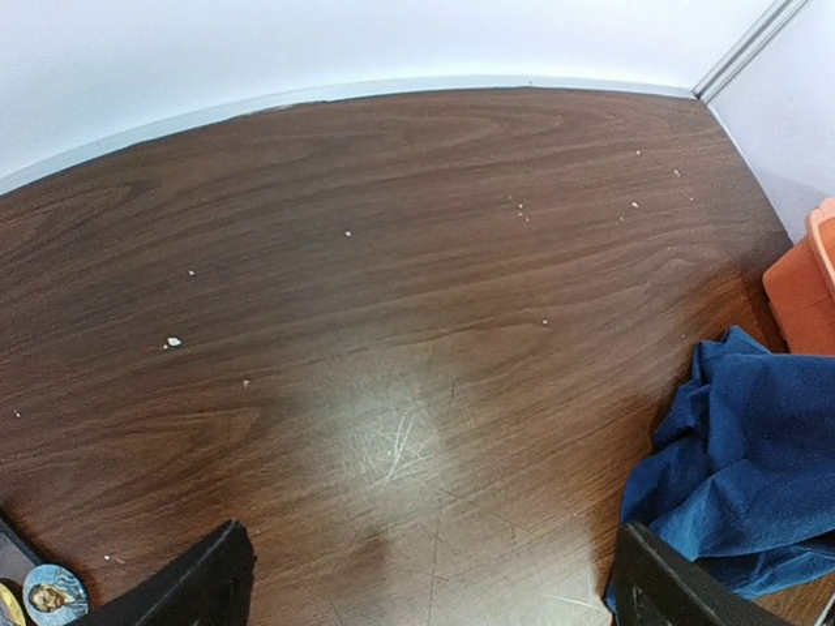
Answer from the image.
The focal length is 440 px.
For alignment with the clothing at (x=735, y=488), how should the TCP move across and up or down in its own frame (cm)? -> right by 19.8, then down by 10.2
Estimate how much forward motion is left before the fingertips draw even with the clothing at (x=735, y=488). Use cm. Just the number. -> 10.1
